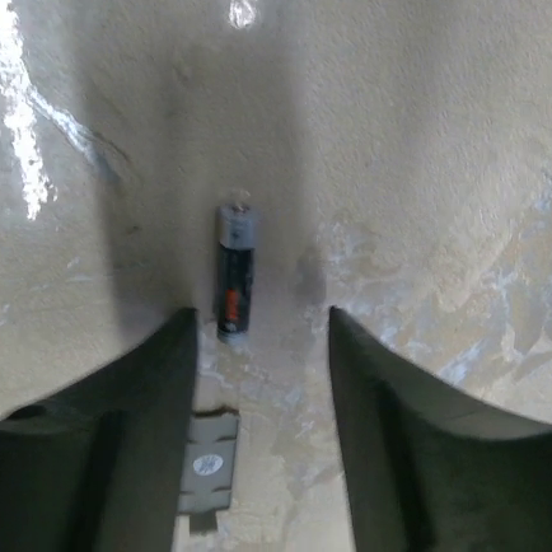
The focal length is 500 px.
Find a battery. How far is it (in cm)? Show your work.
Position in the image: (237, 218)
Edges: (217, 272), (253, 273)
Apparent size = √((253 - 217)² + (273 - 272)²) = 36 px
True size ≈ 1.0 cm
Distance = focal length × true size / apparent size = 500 × 1.0 / 36 = 13.9 cm
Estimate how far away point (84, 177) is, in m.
0.122
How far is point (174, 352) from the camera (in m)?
0.104
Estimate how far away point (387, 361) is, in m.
0.098
